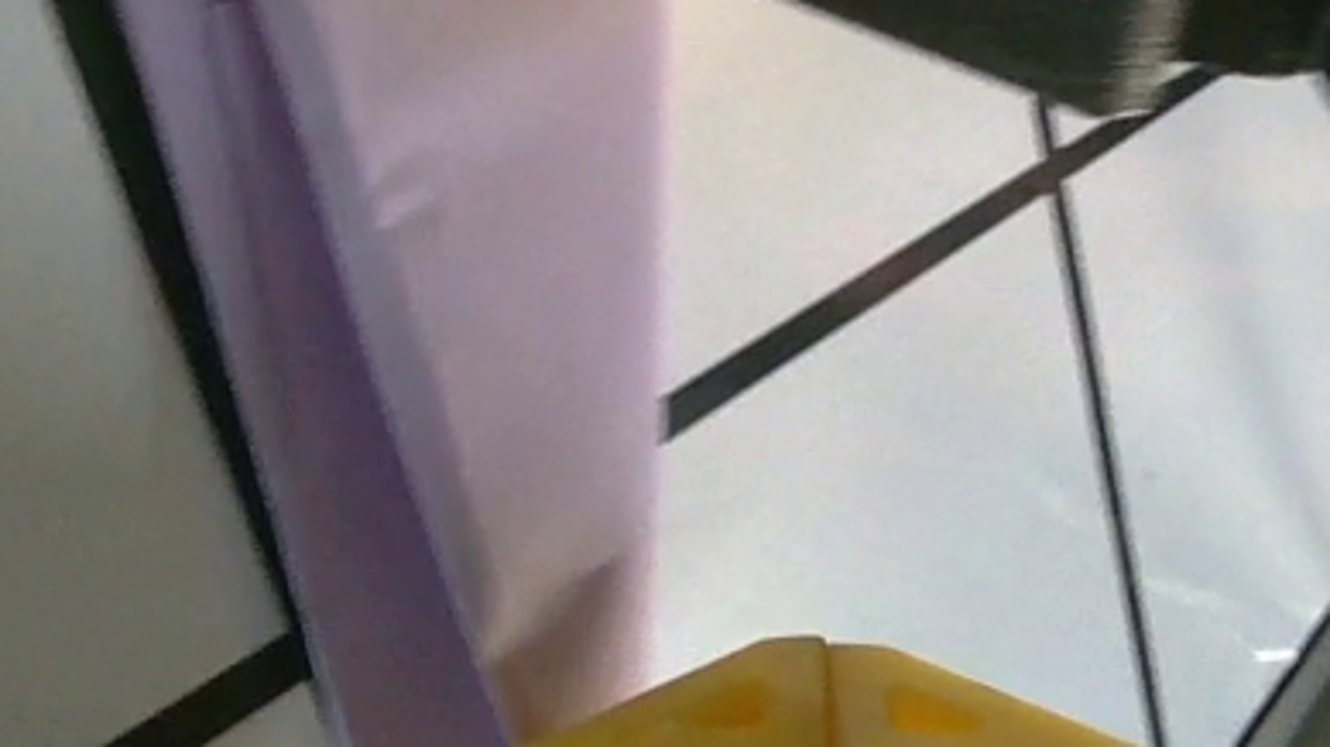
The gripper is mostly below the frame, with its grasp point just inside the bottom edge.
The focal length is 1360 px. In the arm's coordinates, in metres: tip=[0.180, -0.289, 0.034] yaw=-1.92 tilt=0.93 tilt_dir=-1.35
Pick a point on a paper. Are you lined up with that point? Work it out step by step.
Paper: pixel (474, 179)
Spot straight below the gripper: (602, 643)
Offset right in the image ≈ -0.009 m
Offset up in the image ≈ 0.037 m
Image right, in the arm's axes = (cos(yaw), sin(yaw)) = (cos(-1.92), sin(-1.92)) = (-0.342, -0.940)
Image up, in the arm's axes = (-sin(yaw), cos(yaw)) = (0.940, -0.342)
Move = offset right × image right + offset up × image up = -0.009 × (-0.342, -0.940) + 0.037 × (0.940, -0.342) = (0.038, -0.004) m
Goal = tip + move = (0.180, -0.289) + (0.038, -0.004) = (0.218, -0.293) m
Distance to move = √(0.038² + (-0.004)²) = 0.038 m
Lined up (within 0.02 m)? 0.038 ≥ 0.02, so no
